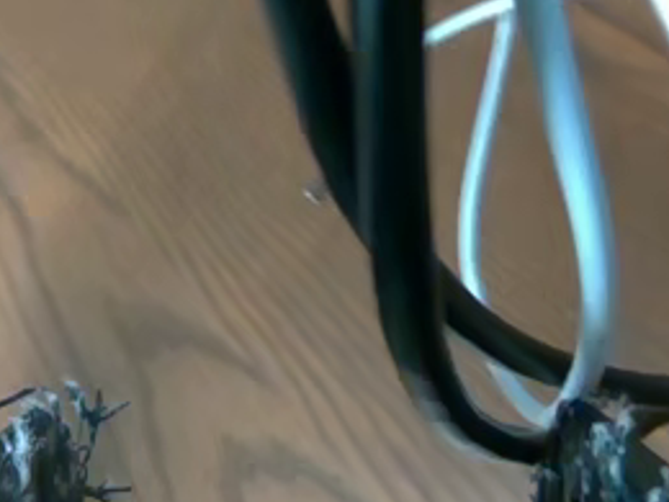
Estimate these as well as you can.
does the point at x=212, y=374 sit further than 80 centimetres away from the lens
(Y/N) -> N
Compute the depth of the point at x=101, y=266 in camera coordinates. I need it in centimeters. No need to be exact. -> 45
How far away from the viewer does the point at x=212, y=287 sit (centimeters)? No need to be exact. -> 40
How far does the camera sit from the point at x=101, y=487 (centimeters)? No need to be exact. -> 39
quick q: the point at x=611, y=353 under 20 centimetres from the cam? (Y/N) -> N
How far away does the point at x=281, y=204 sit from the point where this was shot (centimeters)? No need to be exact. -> 39
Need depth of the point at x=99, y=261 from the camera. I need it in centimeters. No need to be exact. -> 45
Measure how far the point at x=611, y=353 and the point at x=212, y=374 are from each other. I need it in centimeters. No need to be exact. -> 18
